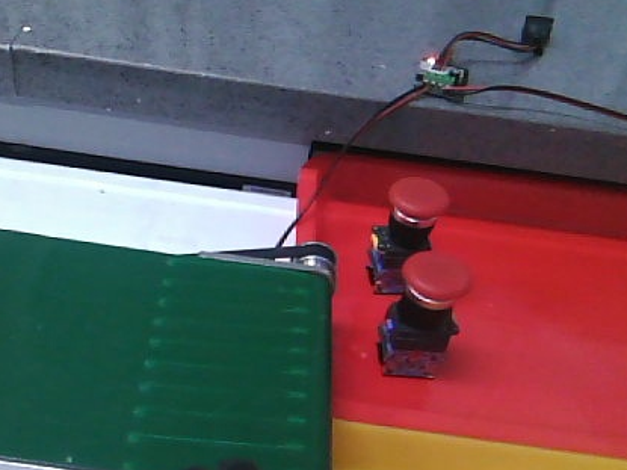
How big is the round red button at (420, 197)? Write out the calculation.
Physical size ≈ 3.6 cm
Opposite edges: (389, 197), (447, 197)
Apparent size = 447 - 389 = 58 px
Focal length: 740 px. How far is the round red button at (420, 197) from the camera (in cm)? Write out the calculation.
Distance = focal length * physical size / apparent size = 740 * 3.6 / 58 = 45.9 cm
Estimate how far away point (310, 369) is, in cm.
37.1
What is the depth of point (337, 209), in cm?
57.6
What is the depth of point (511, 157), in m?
0.53
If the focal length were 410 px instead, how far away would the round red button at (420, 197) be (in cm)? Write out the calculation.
Distance = focal length * physical size / apparent size = 410 * 3.6 / 58 = 25.4 cm
